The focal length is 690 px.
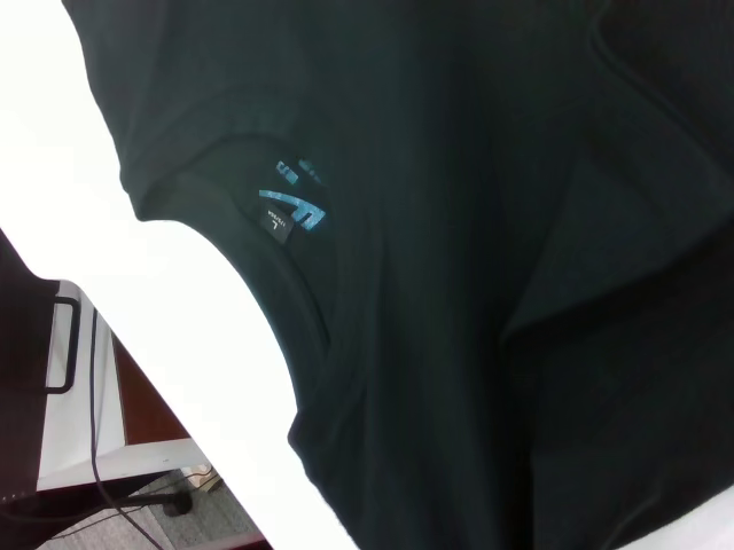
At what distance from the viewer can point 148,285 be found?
1.162 feet

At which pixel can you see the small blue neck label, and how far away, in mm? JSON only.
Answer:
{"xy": [293, 201], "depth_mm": 299}

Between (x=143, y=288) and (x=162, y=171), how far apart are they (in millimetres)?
60

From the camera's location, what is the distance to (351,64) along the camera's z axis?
0.960 feet

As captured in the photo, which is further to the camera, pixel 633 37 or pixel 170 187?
pixel 170 187

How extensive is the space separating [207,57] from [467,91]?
155 millimetres

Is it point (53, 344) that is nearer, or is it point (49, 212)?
point (49, 212)

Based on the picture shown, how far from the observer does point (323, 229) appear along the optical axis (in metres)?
0.288

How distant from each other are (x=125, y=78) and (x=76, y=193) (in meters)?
0.072

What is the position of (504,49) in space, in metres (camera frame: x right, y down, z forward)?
(0.047, -0.083, 0.256)

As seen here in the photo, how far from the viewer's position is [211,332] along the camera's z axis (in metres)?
0.323

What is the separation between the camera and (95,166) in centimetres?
39.2

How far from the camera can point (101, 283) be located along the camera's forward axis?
37.9 cm

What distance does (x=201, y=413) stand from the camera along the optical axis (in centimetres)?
32.3

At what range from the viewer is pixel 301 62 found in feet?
1.017

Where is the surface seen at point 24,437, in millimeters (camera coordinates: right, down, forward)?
(-328, 151, 657)

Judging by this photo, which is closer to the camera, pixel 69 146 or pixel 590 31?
pixel 590 31

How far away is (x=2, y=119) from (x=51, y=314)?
28.0 cm
